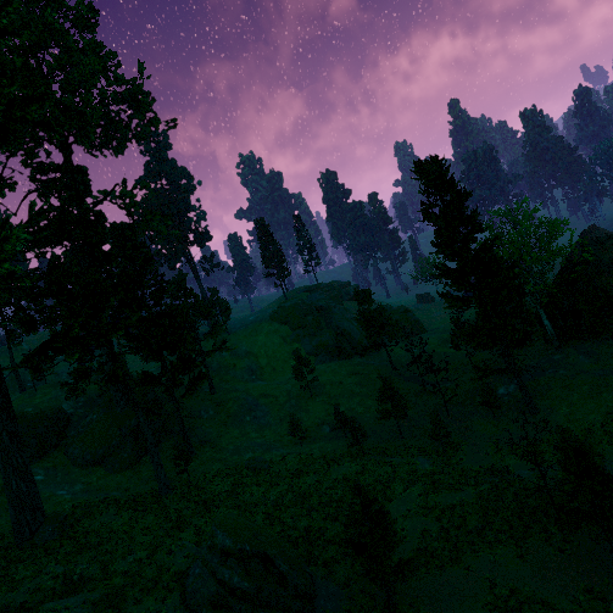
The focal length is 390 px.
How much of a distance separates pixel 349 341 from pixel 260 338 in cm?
1431

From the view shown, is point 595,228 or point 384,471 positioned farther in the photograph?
point 595,228

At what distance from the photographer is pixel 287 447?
1616 inches

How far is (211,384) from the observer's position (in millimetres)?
51352

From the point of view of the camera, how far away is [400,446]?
37.3m

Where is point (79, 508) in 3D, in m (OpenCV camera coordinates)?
(-18.11, 15.99, 31.19)

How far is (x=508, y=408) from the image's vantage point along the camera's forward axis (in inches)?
1534

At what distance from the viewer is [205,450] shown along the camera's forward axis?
4020cm

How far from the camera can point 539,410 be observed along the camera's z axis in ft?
121

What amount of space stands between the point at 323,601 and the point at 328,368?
35.9 meters

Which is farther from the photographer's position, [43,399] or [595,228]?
[595,228]

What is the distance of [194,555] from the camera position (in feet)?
71.9

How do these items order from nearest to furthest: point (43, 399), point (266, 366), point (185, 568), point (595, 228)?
point (185, 568) < point (43, 399) < point (266, 366) < point (595, 228)

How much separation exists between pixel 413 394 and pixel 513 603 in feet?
91.5

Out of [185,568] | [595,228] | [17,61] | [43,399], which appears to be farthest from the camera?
[595,228]

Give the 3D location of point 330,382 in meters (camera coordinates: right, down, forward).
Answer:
(2.95, 9.68, 51.87)

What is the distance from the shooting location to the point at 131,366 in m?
73.8

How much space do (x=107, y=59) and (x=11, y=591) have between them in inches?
1711

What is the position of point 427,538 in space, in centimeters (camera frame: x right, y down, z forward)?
(707, 1372, 2487)

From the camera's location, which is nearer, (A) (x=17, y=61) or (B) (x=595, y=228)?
(A) (x=17, y=61)

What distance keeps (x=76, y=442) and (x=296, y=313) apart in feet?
113

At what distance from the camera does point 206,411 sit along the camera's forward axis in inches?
1867

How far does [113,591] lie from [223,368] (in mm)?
40785
